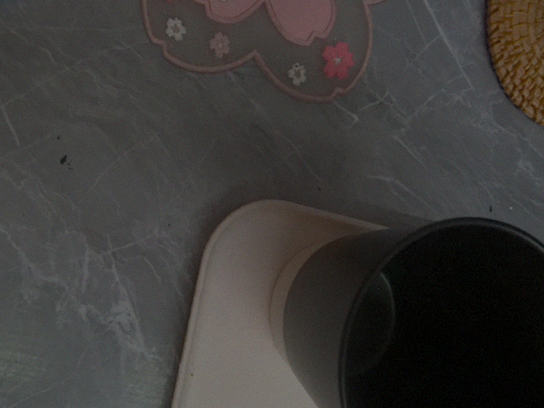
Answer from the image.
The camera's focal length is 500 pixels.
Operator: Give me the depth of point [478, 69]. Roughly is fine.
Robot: 29 centimeters
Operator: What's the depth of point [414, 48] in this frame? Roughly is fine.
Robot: 28 centimeters
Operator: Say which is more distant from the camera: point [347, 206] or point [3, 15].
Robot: point [347, 206]
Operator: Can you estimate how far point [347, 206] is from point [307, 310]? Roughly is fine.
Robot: 9 centimeters
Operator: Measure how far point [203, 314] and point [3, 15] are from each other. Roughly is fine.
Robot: 16 centimeters
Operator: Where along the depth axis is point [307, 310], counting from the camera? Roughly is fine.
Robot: 19 centimeters
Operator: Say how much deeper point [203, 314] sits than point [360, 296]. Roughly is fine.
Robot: 9 centimeters
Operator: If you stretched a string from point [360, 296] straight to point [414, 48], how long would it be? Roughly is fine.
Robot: 17 centimeters
